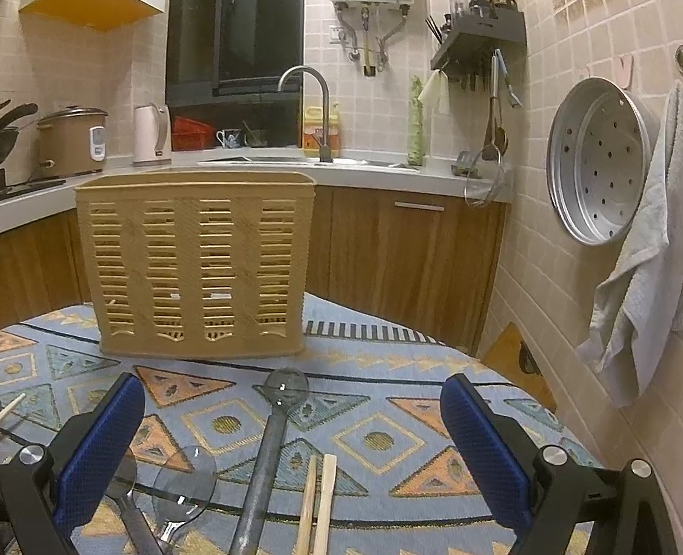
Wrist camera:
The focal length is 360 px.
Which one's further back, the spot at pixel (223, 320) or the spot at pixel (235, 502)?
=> The spot at pixel (223, 320) is deeper.
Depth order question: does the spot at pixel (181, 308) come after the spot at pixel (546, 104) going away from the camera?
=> Nope.
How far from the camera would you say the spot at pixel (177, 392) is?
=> The spot at pixel (177, 392) sits about 24 cm away.
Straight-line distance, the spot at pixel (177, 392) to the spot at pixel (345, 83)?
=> Around 151 cm, point to point.
